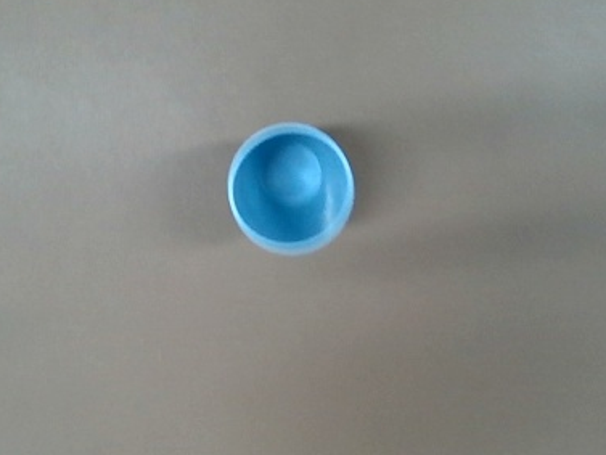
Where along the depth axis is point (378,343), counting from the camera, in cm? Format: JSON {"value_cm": 51.5}
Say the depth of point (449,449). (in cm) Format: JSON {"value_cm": 53.6}
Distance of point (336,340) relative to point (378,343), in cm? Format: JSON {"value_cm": 3.5}
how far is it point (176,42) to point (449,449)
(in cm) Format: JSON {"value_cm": 40.4}
